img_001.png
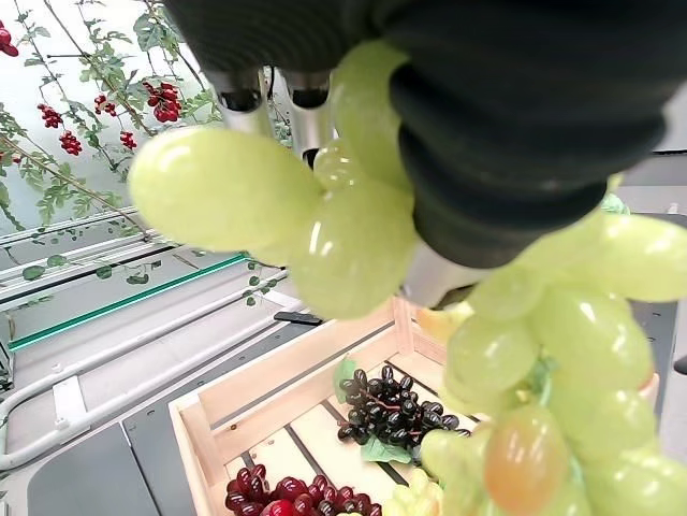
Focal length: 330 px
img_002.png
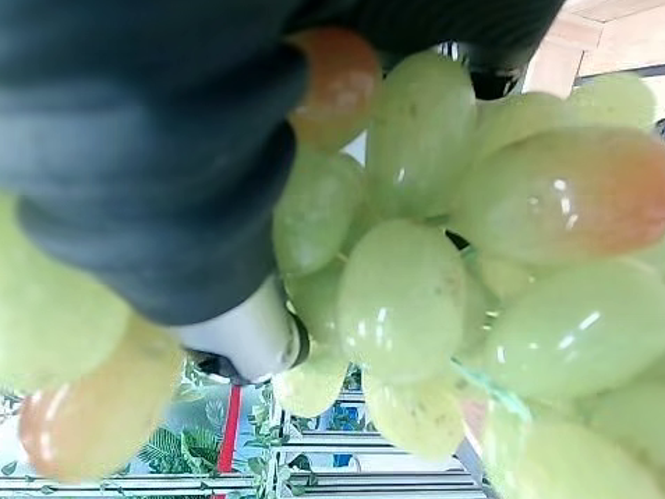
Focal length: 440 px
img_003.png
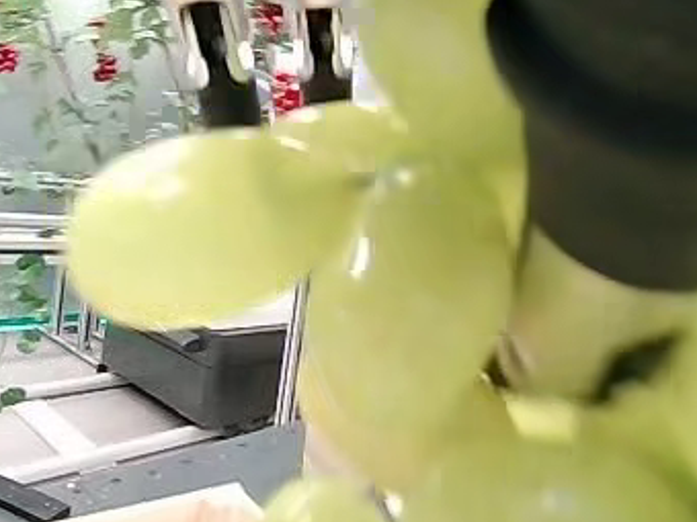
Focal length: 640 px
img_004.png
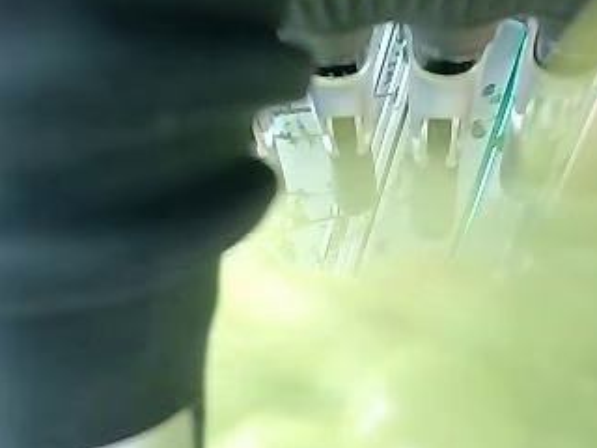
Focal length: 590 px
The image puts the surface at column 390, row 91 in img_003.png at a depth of 83 mm.
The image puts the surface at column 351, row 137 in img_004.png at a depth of 159 mm.
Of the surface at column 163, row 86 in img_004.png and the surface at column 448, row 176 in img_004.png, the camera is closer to the surface at column 163, row 86 in img_004.png.
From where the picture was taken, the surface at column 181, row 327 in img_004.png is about 62 mm away.
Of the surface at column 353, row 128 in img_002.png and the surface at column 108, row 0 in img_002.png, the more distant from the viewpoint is the surface at column 353, row 128 in img_002.png.
